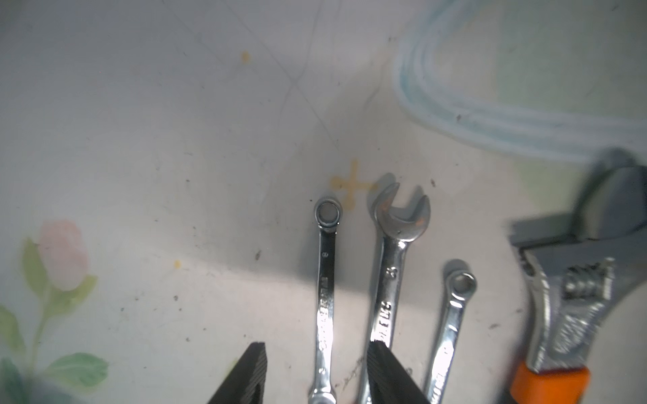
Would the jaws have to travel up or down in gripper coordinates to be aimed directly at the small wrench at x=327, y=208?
up
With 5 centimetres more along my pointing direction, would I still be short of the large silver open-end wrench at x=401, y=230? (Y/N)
N
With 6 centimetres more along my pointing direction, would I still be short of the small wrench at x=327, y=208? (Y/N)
N
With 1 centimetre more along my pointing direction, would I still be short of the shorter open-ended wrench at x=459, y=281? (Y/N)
Y
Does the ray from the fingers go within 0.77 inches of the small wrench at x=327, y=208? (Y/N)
N
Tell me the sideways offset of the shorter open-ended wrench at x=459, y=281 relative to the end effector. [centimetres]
7.1 centimetres to the right
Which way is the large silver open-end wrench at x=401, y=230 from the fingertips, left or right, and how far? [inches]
1.6 inches to the right
